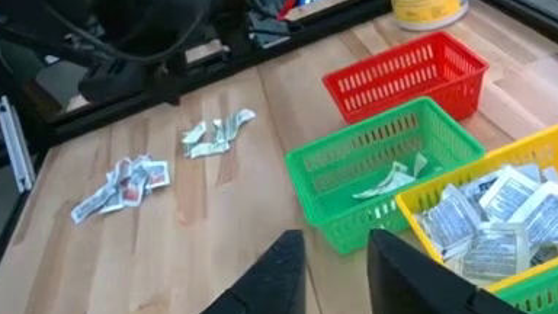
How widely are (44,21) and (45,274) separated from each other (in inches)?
11.80

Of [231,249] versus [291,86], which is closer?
[231,249]

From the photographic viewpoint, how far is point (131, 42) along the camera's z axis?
0.448m

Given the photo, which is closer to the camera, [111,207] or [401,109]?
[401,109]

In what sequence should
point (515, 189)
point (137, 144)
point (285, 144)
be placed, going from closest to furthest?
1. point (515, 189)
2. point (285, 144)
3. point (137, 144)

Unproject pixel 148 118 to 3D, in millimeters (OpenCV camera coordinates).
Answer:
(-207, -61, 770)

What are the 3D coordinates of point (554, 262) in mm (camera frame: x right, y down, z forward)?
(166, 63, 272)

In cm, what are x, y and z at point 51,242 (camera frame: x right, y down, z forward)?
(-27.9, 10.5, 58.7)

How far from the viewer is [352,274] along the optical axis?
1.279 feet

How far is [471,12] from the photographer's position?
0.676 meters

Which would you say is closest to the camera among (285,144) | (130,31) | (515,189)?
(515,189)

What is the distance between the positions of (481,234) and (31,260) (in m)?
0.507

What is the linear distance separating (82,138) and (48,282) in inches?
12.86

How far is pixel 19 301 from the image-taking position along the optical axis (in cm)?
51.5

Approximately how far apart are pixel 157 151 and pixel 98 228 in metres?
0.145

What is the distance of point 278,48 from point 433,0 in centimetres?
25.4

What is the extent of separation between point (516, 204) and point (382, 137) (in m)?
0.167

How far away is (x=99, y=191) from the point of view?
0.620 metres

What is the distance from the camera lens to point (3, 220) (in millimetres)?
2545

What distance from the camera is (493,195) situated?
1.080 ft

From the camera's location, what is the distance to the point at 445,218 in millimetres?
347

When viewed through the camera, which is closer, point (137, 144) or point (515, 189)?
point (515, 189)

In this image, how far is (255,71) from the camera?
2.510 ft
